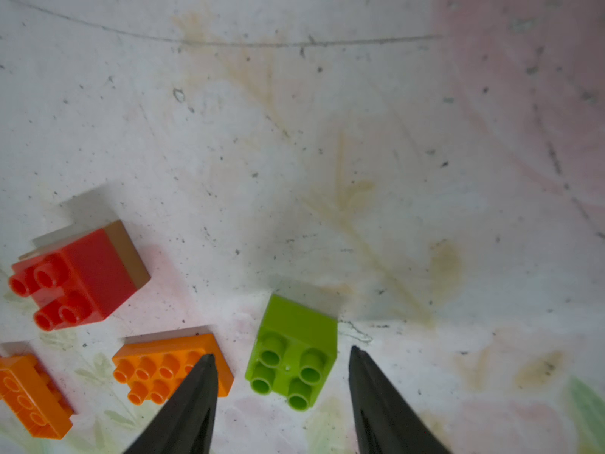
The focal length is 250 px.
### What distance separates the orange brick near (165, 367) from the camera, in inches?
Estimated at 4.9 inches.

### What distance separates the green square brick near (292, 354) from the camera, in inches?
Estimated at 3.9 inches.

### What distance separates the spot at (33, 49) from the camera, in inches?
Estimated at 3.5 inches.

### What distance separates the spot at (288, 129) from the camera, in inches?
Estimated at 3.5 inches.

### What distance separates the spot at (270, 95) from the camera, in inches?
Estimated at 3.4 inches.

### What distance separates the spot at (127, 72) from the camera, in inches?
Estimated at 3.5 inches.

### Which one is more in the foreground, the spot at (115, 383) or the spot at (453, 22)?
The spot at (453, 22) is closest.

